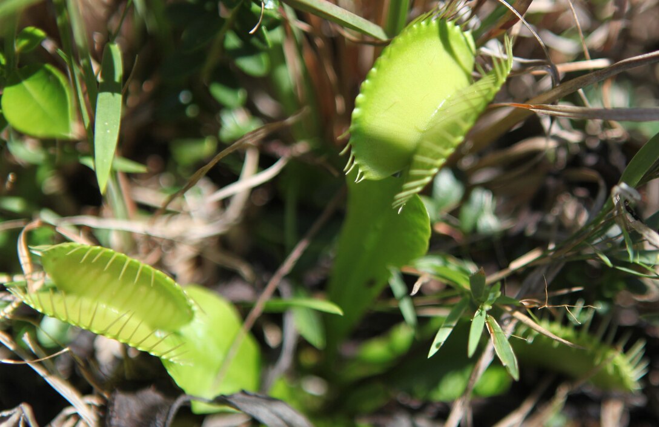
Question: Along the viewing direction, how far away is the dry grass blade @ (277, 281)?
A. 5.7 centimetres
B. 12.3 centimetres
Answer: B

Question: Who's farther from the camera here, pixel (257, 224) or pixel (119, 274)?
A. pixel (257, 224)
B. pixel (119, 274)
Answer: A

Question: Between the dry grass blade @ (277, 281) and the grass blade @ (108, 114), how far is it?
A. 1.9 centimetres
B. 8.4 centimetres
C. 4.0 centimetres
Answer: C

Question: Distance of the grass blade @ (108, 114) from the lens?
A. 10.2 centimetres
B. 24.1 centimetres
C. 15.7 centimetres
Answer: A

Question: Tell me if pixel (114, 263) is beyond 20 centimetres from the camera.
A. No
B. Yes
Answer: A

